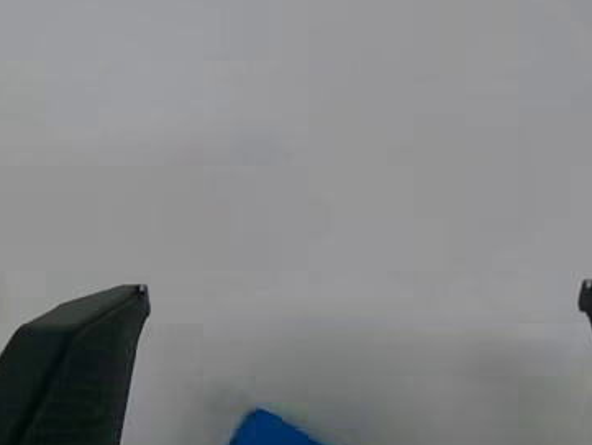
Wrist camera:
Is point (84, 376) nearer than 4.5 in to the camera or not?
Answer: yep
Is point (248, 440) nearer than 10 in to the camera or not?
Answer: yep
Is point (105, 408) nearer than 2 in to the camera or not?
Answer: nope
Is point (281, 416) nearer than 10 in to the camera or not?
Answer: yep
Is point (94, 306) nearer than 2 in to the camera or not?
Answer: nope
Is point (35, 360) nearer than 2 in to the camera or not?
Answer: nope
